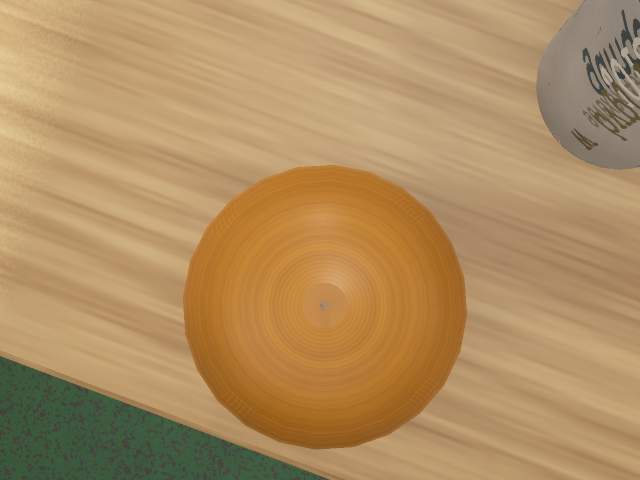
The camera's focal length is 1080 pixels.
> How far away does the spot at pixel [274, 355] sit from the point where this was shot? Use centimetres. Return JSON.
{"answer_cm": 27.5}
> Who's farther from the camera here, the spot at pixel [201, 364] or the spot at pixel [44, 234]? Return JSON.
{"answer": "spot at pixel [44, 234]"}
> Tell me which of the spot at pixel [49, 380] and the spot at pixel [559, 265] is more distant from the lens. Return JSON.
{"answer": "spot at pixel [49, 380]"}
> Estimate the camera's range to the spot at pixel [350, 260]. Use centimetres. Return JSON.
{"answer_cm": 27.5}
